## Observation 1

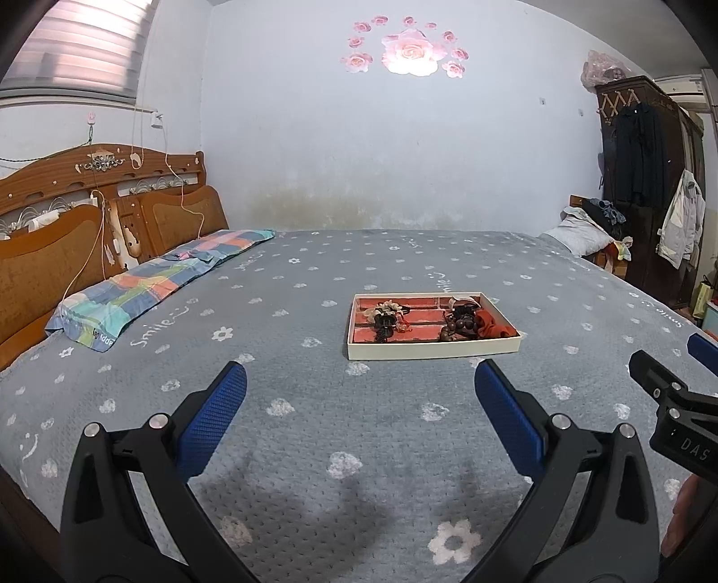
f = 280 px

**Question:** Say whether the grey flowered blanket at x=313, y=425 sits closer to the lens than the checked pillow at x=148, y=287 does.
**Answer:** Yes.

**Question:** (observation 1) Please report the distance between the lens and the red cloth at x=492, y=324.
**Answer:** 50 cm.

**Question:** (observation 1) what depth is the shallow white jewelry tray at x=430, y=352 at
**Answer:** 47 cm.

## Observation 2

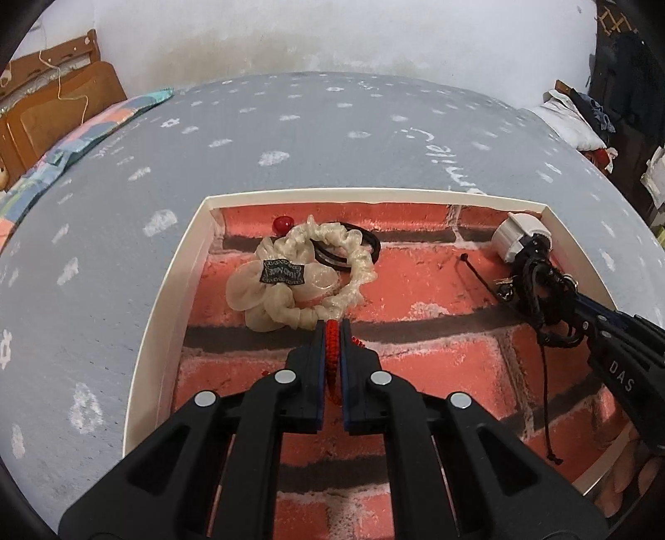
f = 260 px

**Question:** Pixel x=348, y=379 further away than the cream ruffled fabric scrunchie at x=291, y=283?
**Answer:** No.

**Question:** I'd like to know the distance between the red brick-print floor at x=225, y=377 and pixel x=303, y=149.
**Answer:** 29 cm.

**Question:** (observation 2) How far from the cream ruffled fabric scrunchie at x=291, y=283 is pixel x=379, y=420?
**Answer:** 10 cm.

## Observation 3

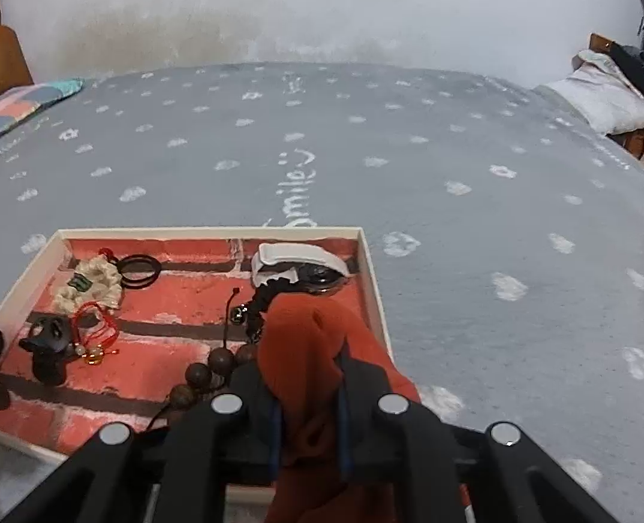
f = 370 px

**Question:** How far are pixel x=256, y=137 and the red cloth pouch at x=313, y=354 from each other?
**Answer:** 59 cm.

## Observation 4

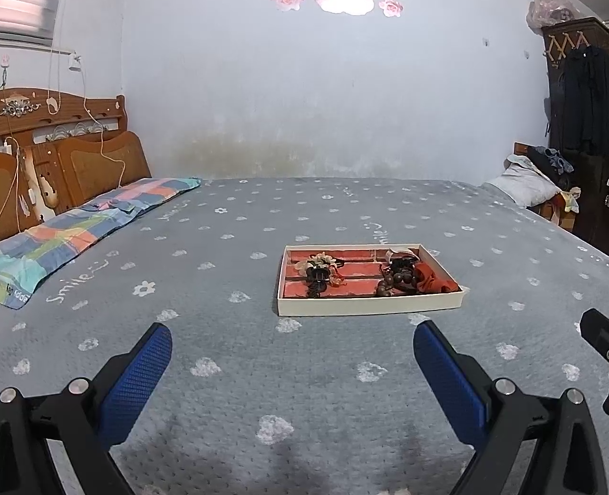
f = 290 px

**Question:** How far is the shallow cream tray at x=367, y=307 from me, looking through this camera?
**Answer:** 47 cm.

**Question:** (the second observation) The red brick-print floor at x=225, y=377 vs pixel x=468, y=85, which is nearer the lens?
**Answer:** The red brick-print floor at x=225, y=377.

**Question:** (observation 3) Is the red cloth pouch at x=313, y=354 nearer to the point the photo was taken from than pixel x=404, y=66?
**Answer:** Yes.

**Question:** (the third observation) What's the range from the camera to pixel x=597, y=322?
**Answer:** 29 cm.

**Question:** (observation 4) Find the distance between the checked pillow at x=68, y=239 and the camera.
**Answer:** 65 cm.

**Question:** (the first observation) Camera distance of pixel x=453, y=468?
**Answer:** 25 cm.

